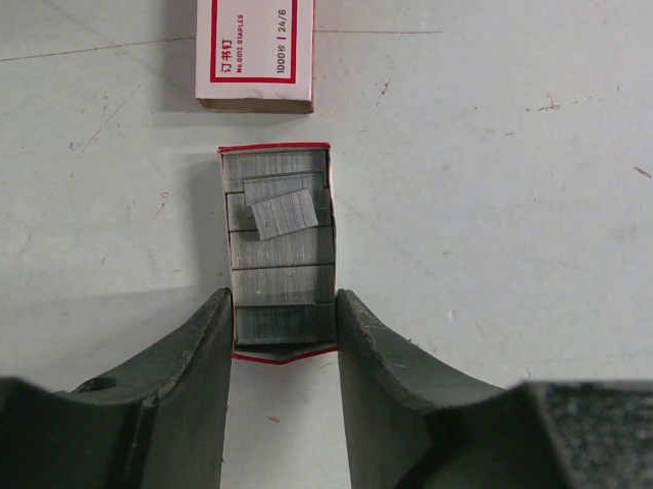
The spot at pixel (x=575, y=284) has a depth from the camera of 161 mm.
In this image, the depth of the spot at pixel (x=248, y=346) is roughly 139 mm.
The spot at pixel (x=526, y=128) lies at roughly 160 mm from the camera.
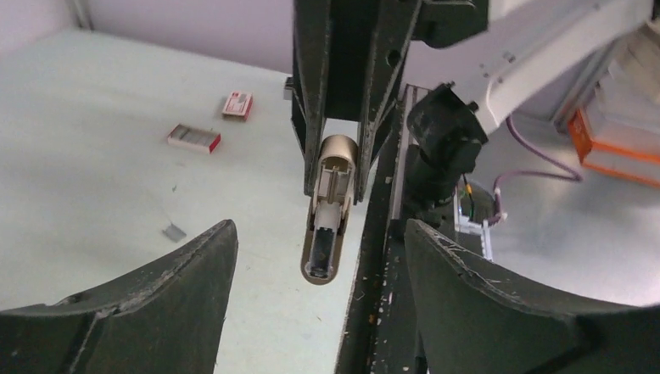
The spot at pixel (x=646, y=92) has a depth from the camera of 540 mm.
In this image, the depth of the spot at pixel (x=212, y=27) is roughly 742 mm.
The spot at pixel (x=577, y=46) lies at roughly 377 mm from the camera.
